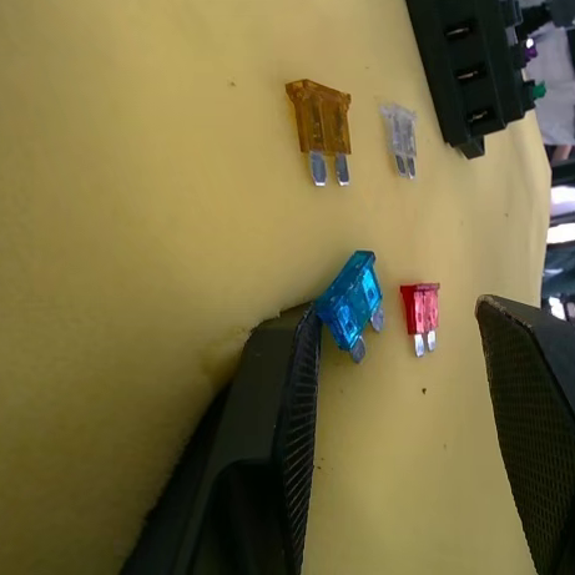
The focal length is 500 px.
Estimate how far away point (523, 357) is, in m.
0.075
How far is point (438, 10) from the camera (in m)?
0.187
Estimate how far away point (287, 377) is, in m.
0.067
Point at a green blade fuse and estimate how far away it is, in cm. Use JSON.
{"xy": [321, 106], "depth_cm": 10.8}
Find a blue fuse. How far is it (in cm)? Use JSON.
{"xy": [351, 299], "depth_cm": 10.2}
